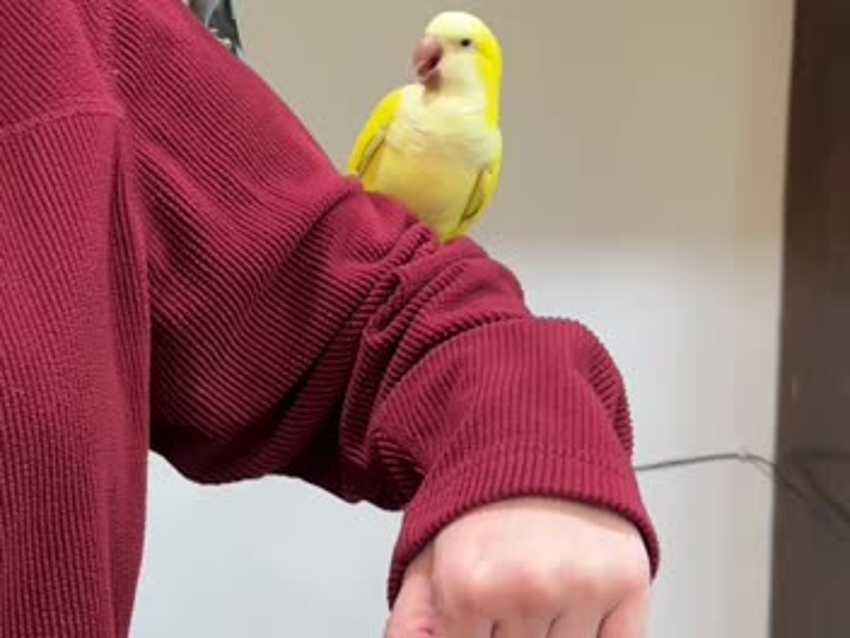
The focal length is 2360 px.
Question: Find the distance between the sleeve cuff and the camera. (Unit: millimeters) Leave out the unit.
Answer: 1051

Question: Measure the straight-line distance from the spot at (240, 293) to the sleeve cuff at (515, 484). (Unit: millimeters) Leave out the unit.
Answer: 226

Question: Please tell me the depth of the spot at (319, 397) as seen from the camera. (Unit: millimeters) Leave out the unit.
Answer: 1238

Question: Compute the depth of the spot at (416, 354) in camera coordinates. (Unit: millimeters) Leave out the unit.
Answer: 1176

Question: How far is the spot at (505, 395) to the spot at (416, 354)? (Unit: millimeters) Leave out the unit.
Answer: 85

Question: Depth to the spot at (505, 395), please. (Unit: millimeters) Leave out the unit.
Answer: 1102

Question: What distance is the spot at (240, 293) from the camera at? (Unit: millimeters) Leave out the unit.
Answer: 1217

